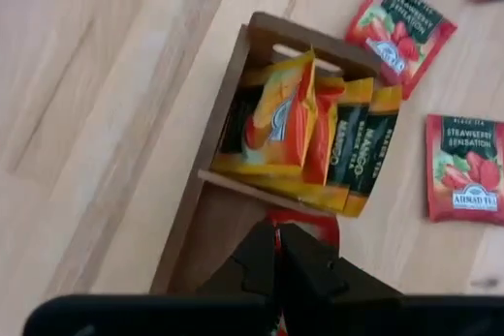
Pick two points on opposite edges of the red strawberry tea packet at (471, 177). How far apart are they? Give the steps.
Real span ≈ 7.2 cm
Opposite edges: (471, 118), (471, 220)
Span in the image = 220 - 118 = 102 px
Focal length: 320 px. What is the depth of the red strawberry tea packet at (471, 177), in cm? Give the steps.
Distance from the camera = focal length * real span / span in the image = 320 * 7.2 / 102 = 22.6 cm
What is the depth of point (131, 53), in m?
0.206
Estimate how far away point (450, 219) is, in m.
0.215
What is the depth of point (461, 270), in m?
0.217
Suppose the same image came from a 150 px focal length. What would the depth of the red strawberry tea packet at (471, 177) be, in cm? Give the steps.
Distance from the camera = focal length * real span / span in the image = 150 * 7.2 / 102 = 10.6 cm
